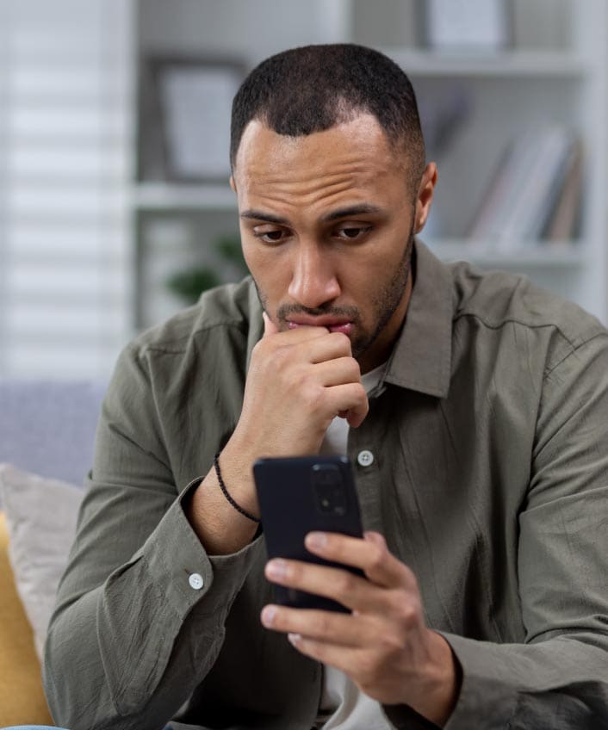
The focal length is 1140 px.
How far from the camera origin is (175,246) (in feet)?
10.1

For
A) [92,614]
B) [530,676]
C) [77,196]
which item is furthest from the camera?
[77,196]

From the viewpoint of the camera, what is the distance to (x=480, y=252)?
9.59 ft

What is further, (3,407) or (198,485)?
(3,407)

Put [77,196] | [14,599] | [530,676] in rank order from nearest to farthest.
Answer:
[530,676] → [14,599] → [77,196]

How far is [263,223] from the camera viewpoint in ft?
4.15

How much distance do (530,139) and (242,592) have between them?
6.26 feet

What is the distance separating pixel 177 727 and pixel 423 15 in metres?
2.09

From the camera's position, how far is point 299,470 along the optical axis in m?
0.86

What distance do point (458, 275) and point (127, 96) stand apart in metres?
1.60

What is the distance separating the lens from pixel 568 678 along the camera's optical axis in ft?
3.50

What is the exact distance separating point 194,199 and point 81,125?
34 cm

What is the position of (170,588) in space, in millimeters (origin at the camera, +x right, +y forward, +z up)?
(-138, 1181, -231)

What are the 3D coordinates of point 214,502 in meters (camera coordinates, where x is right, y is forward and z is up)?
(-0.09, 1.16, -0.14)

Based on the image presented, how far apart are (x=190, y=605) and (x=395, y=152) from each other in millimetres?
539

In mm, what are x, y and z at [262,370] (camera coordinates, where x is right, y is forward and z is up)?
(-43, 1176, -6)

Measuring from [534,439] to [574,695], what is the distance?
0.32 m

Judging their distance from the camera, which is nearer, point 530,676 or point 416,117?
point 530,676

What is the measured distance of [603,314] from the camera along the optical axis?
2.89 metres

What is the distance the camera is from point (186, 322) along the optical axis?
4.87 ft

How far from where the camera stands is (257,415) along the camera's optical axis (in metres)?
1.16

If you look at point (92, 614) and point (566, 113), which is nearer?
point (92, 614)

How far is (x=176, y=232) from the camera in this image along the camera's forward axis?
308cm
